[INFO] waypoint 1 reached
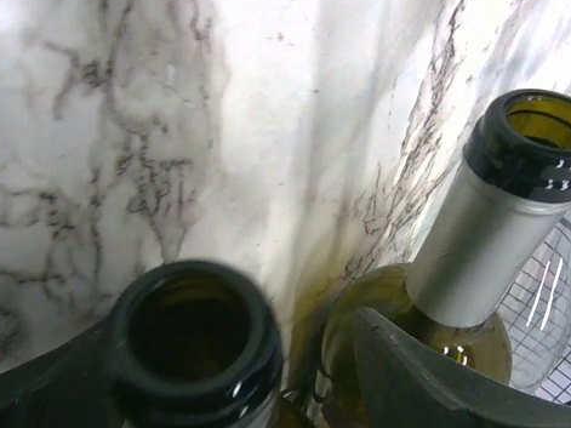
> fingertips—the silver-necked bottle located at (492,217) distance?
approx. 7.6 cm
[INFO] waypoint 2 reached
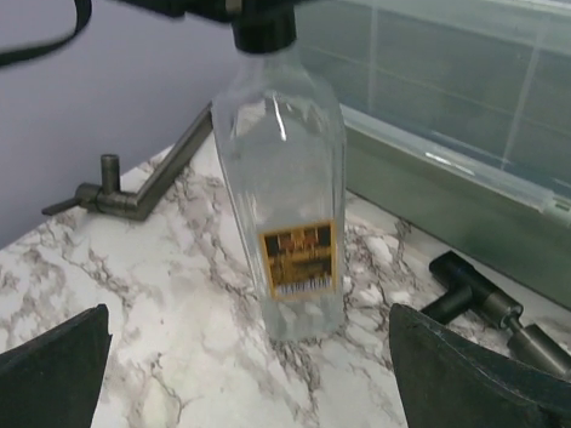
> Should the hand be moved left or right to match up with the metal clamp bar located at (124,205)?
left
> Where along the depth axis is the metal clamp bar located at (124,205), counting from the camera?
approx. 49.7 cm
